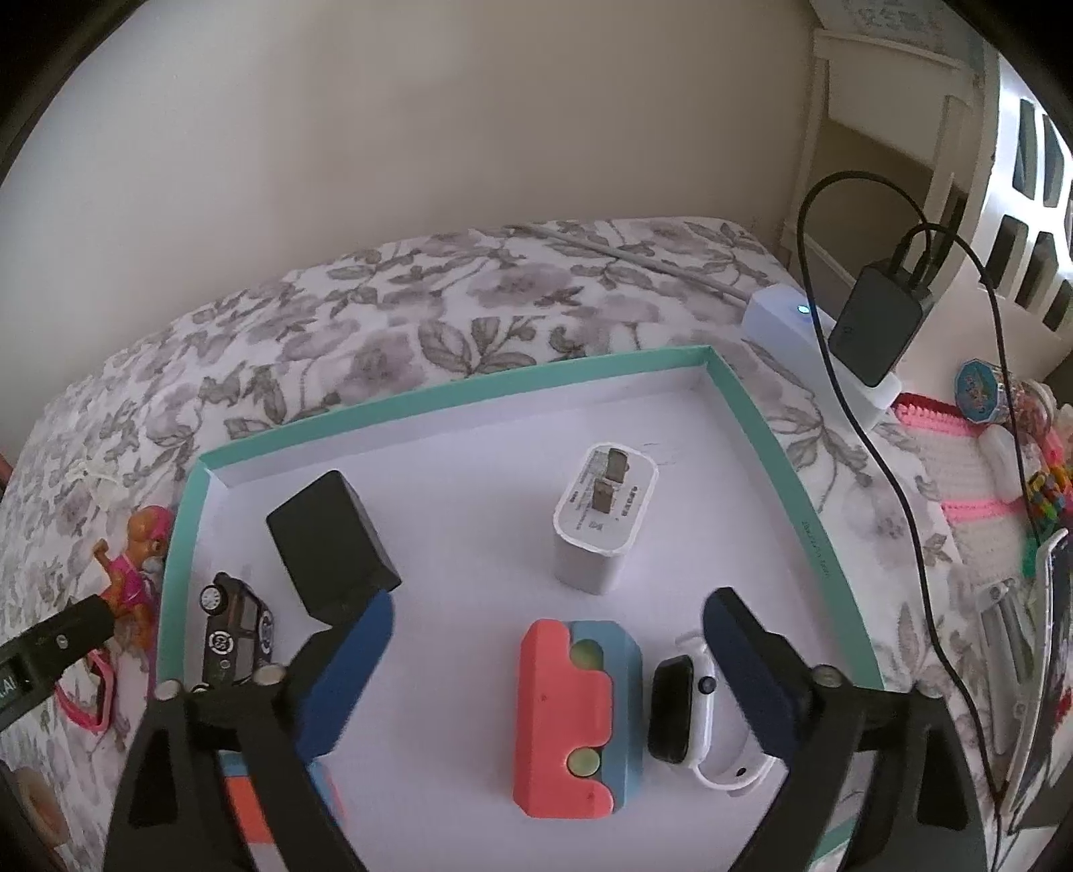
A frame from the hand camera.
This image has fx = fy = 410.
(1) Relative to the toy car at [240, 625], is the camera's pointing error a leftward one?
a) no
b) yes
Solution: a
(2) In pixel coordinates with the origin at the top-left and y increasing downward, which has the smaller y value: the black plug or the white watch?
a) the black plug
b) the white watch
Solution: a
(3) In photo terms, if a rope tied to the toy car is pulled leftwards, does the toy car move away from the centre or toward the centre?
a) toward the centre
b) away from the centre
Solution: b
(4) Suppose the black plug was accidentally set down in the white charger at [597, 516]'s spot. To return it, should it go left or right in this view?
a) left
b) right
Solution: b
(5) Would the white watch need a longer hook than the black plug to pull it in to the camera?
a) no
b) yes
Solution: a
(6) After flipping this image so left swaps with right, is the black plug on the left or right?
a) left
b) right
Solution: a
